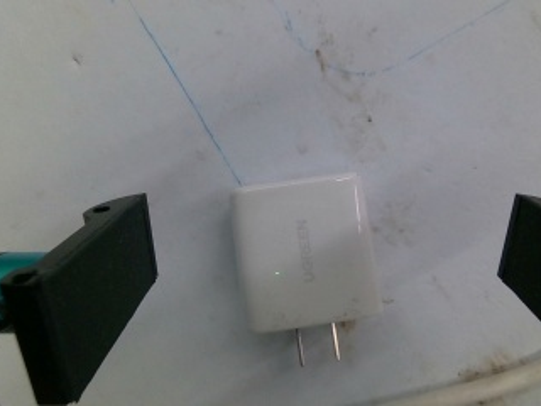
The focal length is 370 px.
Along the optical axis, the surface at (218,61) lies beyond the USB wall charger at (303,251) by 4 centimeters.
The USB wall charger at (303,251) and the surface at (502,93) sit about 11 centimeters from each other.
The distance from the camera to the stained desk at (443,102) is 15 centimeters.
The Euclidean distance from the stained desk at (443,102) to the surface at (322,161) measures 6 centimeters.
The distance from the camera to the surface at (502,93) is 15 centimeters.
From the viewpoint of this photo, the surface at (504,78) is 15 centimeters away.
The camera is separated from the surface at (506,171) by 15 centimeters.
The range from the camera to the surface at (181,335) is 15 centimeters.
